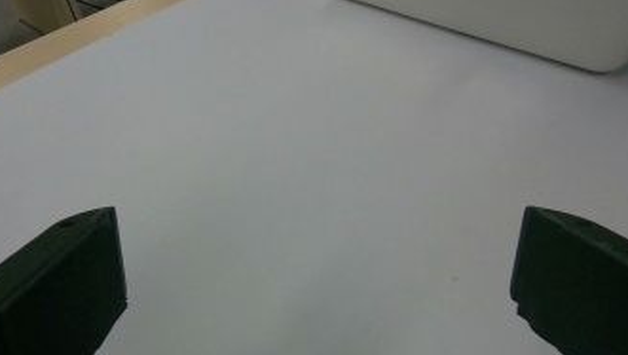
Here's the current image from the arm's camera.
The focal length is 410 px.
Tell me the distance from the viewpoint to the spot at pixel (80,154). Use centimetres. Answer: 26.3 centimetres
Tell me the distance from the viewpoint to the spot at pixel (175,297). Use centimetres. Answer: 19.6 centimetres
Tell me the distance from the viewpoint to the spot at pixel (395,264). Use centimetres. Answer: 21.5 centimetres
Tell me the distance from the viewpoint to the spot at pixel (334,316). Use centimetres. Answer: 19.3 centimetres
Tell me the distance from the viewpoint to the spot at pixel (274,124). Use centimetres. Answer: 29.0 centimetres
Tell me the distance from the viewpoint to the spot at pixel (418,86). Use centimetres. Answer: 32.9 centimetres
